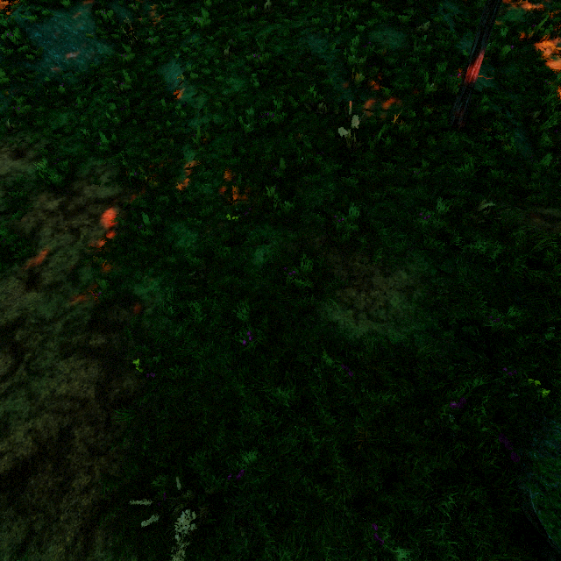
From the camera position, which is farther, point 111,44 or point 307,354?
point 111,44

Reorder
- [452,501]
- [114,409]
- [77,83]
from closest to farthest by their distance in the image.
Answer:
[452,501]
[114,409]
[77,83]

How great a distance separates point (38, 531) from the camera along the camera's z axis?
2.97 meters

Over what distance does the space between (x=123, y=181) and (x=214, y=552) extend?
619 cm

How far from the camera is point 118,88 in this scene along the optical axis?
7.77 metres

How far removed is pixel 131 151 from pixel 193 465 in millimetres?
6607

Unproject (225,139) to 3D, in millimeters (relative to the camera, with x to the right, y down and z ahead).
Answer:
(-1113, -2859, 5699)

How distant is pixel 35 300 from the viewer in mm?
4551

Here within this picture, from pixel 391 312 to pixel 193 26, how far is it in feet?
31.0

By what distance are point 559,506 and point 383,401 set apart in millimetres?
1415

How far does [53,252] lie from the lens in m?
5.10

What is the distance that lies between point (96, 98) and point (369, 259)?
29.4 feet

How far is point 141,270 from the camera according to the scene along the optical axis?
15.5ft

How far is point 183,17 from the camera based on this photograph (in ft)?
30.2

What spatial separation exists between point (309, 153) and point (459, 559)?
5.51 m

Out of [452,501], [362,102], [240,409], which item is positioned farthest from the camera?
[362,102]

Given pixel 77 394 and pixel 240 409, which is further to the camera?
pixel 77 394

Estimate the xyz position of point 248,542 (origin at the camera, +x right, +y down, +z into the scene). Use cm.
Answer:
(-32, 261, 280)

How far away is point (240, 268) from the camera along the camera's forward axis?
14.0 ft

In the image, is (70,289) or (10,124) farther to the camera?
(10,124)

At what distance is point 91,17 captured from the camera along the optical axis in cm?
912

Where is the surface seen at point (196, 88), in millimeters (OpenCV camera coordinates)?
(-2019, -4641, 6766)

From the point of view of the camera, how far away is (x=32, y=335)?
4.23 m
